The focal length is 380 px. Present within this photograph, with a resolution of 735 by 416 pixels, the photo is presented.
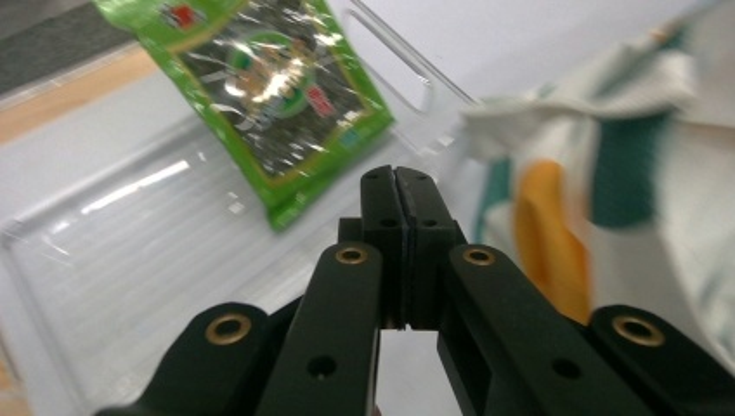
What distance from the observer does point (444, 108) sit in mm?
304

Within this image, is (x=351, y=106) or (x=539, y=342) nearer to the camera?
(x=539, y=342)

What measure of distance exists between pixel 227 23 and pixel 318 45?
2.11 inches

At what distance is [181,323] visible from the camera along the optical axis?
21.9cm

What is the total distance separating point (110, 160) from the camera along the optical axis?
0.262 metres

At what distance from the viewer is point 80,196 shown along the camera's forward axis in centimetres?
24.9

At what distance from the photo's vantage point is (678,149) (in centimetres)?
29.7

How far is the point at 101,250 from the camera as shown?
0.234 meters

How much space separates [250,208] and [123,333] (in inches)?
4.02

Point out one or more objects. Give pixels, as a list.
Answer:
- clear tray (130, 250)

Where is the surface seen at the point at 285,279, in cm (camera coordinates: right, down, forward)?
(-5.1, 4.5, 23.4)

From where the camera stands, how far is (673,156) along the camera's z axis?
0.966ft

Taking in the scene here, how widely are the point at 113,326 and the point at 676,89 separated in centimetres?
28.6

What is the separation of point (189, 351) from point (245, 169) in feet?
0.599

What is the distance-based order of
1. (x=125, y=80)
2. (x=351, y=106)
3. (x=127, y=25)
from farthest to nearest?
(x=125, y=80) > (x=351, y=106) > (x=127, y=25)

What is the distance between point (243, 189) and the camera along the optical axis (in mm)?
259

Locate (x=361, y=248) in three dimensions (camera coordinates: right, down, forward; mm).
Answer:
(-1, 9, 81)
